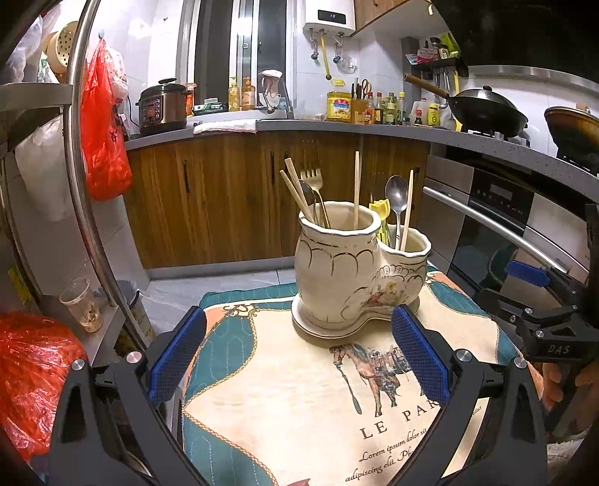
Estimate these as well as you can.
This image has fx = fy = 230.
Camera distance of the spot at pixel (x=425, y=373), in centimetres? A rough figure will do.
7
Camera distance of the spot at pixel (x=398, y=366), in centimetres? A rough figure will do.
23
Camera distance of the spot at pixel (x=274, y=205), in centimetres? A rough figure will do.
110
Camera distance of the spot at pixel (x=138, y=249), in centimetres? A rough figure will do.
105
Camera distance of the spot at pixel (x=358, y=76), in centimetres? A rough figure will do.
130
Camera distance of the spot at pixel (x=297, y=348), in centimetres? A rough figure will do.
26
